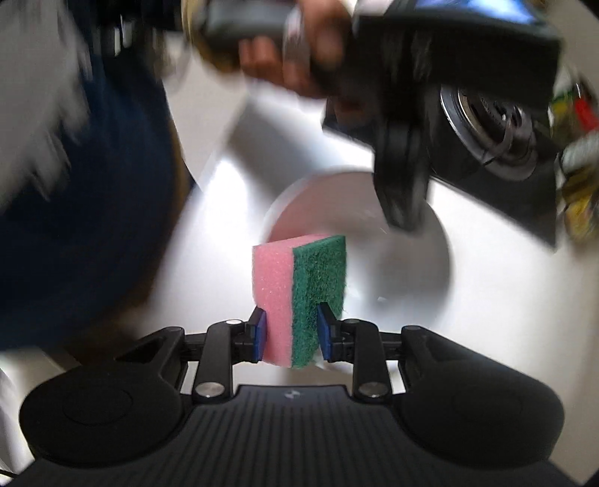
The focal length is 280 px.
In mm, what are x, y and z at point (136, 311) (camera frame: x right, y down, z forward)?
(-168, 77, 261)

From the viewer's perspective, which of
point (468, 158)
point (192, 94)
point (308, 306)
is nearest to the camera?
point (308, 306)

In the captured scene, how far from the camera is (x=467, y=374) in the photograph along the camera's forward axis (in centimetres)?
5.4

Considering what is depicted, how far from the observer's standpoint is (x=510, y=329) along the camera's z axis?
0.918ft

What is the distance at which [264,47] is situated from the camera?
11.3 centimetres

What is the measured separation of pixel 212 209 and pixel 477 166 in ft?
1.089

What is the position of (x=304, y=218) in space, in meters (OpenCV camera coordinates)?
(0.011, -0.019, 0.243)

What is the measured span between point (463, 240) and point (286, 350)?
27.7 centimetres

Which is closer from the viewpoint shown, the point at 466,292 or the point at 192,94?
the point at 466,292

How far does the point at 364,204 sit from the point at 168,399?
0.224 m

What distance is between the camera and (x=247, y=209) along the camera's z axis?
0.276 meters

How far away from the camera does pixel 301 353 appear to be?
0.121 m

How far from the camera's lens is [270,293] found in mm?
119

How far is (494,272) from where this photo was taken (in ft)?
0.948

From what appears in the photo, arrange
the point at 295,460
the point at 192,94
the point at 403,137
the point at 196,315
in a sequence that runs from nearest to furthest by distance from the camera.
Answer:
the point at 295,460 < the point at 403,137 < the point at 196,315 < the point at 192,94

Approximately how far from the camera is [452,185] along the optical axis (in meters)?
0.300

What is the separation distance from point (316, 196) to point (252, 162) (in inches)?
3.62

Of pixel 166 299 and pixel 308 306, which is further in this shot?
pixel 166 299

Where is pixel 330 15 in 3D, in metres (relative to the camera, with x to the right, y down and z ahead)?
(0.015, -0.089, 0.083)

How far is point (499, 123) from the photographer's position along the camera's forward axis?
26.9 centimetres

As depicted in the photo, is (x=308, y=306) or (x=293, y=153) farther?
(x=293, y=153)

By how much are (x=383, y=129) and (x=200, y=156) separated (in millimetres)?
1127

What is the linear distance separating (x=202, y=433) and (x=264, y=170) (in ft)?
0.867
